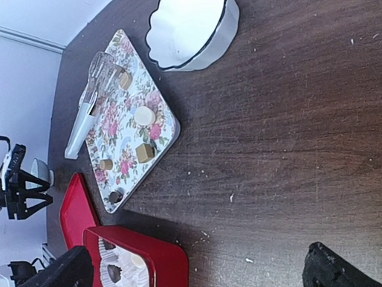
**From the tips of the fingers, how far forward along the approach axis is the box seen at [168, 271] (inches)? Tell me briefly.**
The axial distance from the jaws to the box seen at [168, 271] is 4.2 in.

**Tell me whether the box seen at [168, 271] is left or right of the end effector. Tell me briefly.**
Relative to the end effector, the box seen at [168, 271] falls on the left.

